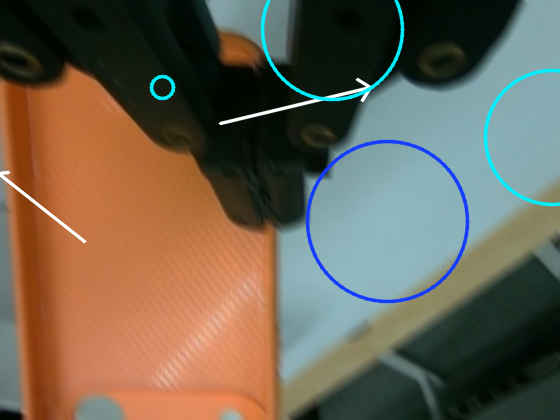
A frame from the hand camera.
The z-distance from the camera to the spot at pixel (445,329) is 1.54 m.
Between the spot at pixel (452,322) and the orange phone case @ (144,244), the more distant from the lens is the spot at pixel (452,322).
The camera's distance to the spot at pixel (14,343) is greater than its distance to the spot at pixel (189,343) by 0.16 m.
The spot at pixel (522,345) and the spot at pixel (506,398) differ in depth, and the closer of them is the spot at pixel (506,398).
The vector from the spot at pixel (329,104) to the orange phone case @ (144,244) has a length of 0.11 m.
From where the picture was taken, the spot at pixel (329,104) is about 0.06 m away.
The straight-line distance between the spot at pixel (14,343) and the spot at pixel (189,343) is 0.24 m.
